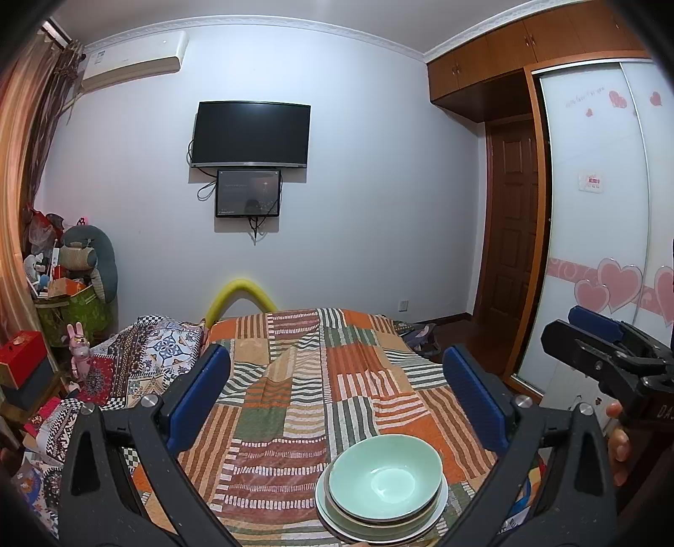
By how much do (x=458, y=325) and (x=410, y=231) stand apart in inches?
43.01

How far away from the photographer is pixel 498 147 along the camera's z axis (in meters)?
1.870

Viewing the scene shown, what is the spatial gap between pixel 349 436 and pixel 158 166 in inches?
66.86

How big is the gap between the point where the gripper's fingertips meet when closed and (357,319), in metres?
0.884

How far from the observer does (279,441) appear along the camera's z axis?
15.68 inches

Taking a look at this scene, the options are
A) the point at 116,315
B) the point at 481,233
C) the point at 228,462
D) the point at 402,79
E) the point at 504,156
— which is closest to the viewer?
the point at 228,462

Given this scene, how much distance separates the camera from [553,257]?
1048 mm

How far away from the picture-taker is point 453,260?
2208 millimetres

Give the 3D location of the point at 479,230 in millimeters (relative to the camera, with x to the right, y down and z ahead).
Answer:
(1368, -402, 2216)

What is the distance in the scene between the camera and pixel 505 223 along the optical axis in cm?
192.4

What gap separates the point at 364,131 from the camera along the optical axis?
1.653m

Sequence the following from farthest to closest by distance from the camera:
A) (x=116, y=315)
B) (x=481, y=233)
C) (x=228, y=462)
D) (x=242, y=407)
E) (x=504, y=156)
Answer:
(x=481, y=233)
(x=504, y=156)
(x=116, y=315)
(x=242, y=407)
(x=228, y=462)

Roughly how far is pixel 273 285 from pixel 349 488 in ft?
4.892

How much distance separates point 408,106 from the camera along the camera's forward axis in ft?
5.665

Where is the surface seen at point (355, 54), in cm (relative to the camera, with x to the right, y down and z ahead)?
(13.4, -168.1, 147.7)

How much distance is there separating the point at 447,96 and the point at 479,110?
0.386 meters

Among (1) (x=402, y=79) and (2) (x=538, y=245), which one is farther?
(1) (x=402, y=79)

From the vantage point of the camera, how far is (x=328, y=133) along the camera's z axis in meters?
1.569

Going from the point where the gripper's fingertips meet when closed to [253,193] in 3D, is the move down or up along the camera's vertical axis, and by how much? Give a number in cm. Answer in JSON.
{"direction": "up", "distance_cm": 49.9}

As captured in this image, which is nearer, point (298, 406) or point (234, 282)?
point (298, 406)

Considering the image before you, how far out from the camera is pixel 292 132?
1.420 m

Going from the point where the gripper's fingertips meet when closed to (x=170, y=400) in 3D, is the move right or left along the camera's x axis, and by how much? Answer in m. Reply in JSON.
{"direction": "left", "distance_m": 0.060}

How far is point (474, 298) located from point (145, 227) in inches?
111.48

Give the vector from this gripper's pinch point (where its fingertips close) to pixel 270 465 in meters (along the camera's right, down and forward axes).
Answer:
(-0.115, 0.297, 0.211)

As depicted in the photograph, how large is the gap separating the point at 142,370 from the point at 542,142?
6.691 ft

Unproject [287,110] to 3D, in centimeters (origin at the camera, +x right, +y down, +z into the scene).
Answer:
(-31.8, -101.0, 137.1)

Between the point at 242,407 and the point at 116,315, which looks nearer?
the point at 242,407
